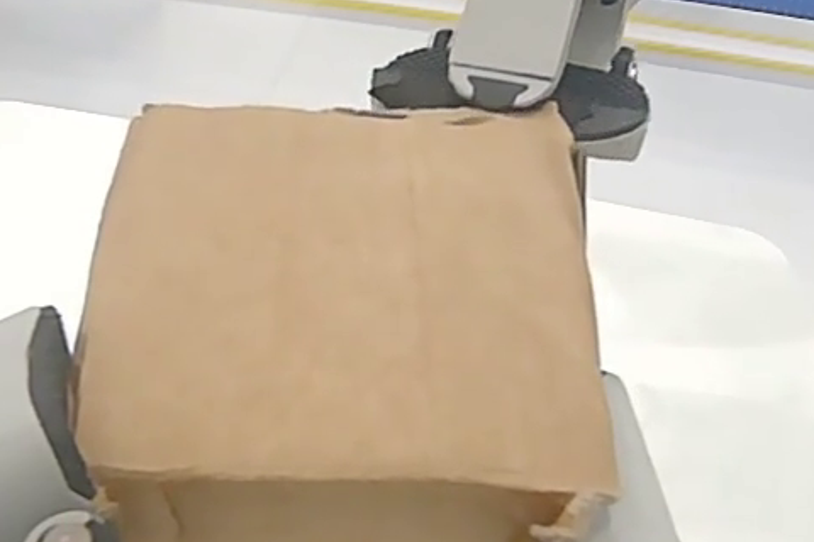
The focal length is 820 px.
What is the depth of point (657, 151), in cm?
219.7
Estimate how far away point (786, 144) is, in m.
2.266
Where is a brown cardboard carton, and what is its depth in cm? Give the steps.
Pixel: (343, 407)
Opposite edges: (76, 411), (607, 418)
Size in the image = sqrt((607 - 76)^2 + (418 - 411)^2) = 531 px
Physical size: about 6.5 cm
Depth = focal length * physical size / size in the image = 820 * 6.5 / 531 = 10.0 cm
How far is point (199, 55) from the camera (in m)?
2.355
